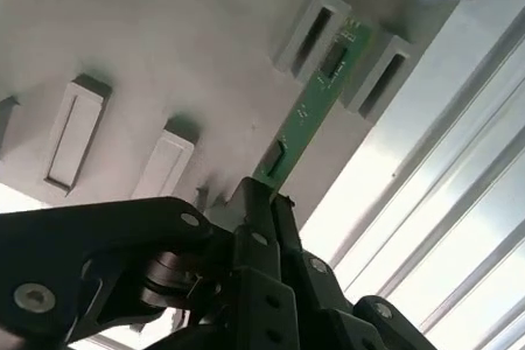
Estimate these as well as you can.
The estimate for the length of the thin memory stick is 0.062 metres.
From the viewpoint of this photo, the thin memory stick is 0.162 metres away.
